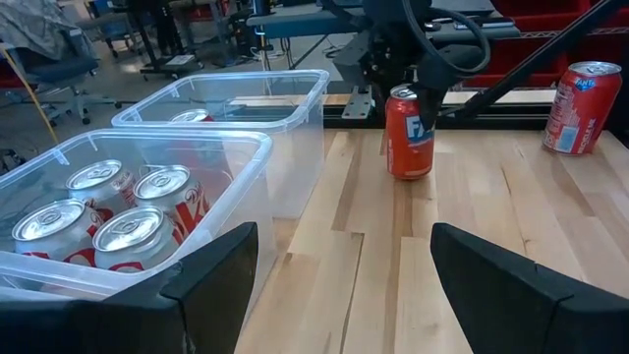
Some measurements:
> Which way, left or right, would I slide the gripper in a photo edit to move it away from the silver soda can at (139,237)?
right
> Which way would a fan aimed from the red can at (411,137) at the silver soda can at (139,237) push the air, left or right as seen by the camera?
left
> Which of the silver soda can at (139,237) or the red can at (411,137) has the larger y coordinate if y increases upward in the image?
the red can
